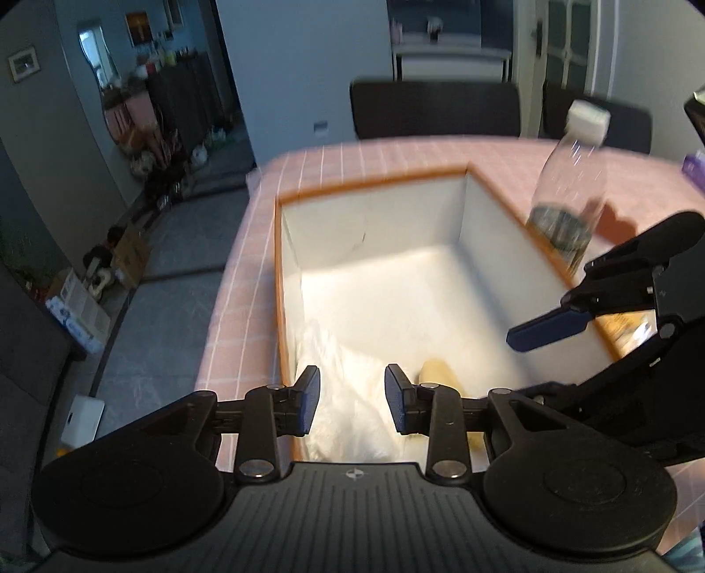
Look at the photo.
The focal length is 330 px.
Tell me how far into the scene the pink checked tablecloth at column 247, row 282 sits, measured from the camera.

Roughly 40.6 cm

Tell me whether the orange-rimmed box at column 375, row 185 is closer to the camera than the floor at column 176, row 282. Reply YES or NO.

YES

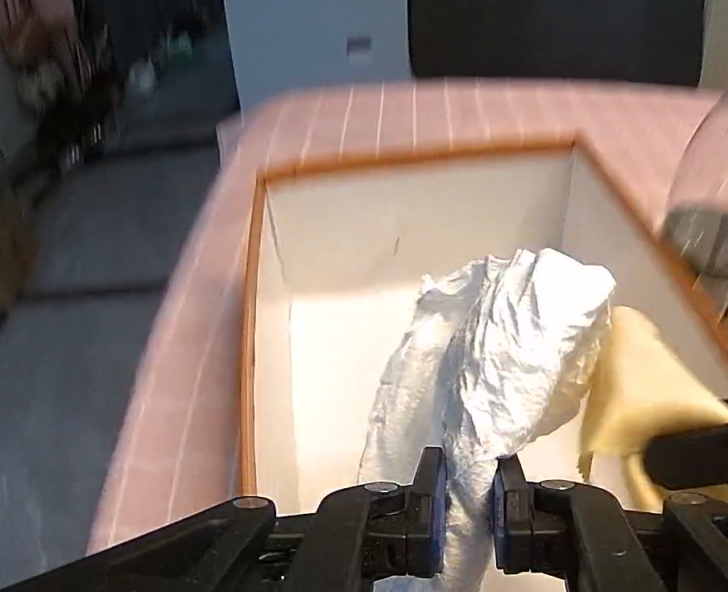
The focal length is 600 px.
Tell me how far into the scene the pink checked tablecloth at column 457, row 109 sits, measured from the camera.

Roughly 66.6 cm

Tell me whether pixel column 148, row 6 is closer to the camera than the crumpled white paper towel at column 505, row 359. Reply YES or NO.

NO

